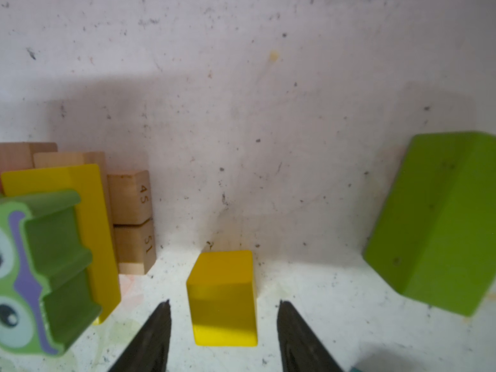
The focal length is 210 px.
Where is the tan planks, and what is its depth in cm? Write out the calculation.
Position in the image: (129, 198)
Endpoints: (127, 171), (133, 225)
Size in pixels = √((133 − 127)² + (225 − 171)²) = 54 px
Physical size ≈ 2.6 cm
Depth = focal length × physical size / size in pixels = 210 × 2.6 / 54 = 10.1 cm
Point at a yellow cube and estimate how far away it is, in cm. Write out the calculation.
Position in the image: (222, 298)
Endpoints: (188, 301), (255, 298)
Size in pixels = √((255 − 188)² + (301 − 298)²) = 67 px
Physical size ≈ 3.0 cm
Depth = focal length × physical size / size in pixels = 210 × 3.0 / 67 = 9.4 cm
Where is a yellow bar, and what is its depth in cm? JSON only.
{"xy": [82, 187], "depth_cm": 8.0}
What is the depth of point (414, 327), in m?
0.12
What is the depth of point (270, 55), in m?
0.10
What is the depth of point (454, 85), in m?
0.09
